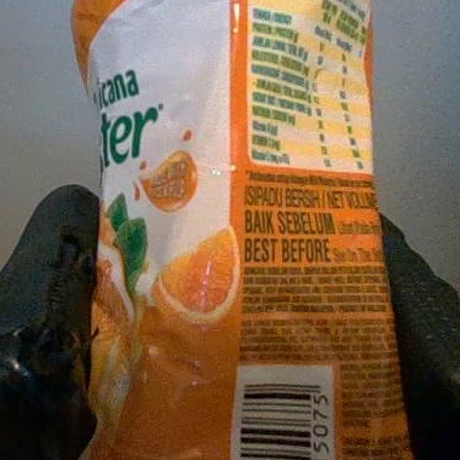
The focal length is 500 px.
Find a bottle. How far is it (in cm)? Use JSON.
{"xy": [245, 346], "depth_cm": 6.1}
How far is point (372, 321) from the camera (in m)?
0.065
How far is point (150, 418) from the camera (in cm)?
6.2
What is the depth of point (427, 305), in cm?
6.7
